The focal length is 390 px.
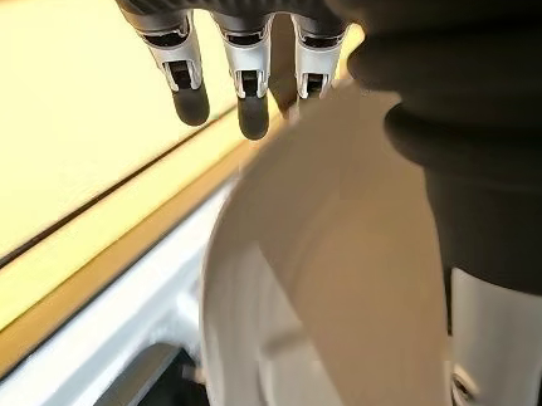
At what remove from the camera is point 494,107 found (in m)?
0.047

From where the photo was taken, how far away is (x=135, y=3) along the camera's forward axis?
87 millimetres

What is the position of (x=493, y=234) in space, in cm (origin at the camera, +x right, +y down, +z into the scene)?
(3.0, 0.4, 5.3)

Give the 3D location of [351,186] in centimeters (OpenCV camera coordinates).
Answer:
(3.1, -0.6, 14.7)

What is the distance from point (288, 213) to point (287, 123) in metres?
0.035

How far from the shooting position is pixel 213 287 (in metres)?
0.154

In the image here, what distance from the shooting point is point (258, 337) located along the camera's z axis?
16.6cm

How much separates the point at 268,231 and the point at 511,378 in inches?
4.01

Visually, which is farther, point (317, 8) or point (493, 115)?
point (317, 8)

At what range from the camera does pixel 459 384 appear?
64 millimetres

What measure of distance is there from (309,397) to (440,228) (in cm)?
13.1

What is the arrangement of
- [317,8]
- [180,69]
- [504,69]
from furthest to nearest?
[180,69] > [317,8] > [504,69]

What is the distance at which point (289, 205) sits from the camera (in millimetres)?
149

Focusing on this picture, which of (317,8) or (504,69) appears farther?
(317,8)

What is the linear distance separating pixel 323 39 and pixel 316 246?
7.8cm

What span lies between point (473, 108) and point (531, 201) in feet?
0.045

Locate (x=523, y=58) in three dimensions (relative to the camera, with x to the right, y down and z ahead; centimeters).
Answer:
(2.8, -1.6, 4.3)

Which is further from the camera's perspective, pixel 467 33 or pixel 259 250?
pixel 259 250

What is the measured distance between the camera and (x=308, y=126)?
13.3 cm

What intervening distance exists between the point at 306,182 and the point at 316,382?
8.6cm

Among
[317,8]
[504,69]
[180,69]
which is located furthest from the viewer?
[180,69]

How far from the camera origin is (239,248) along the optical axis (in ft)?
0.503

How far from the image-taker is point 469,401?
0.063 meters
